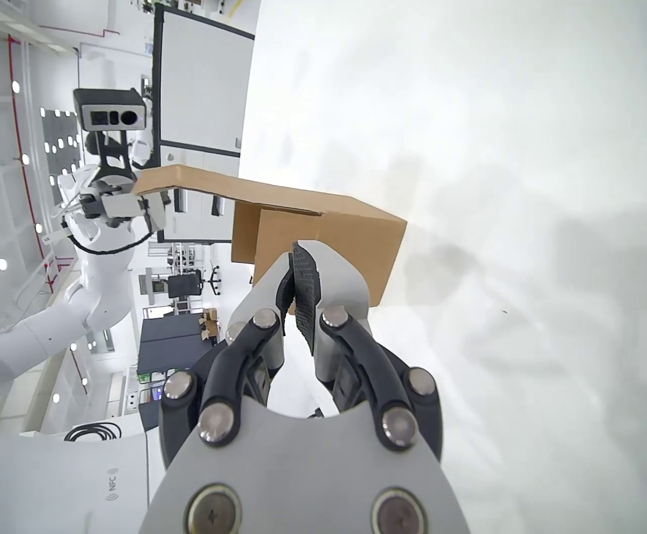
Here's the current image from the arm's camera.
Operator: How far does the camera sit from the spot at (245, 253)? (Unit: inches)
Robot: Approximately 8.5 inches.
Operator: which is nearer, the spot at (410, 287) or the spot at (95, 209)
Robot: The spot at (410, 287).
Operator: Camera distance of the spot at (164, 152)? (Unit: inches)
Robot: Approximately 29.5 inches.
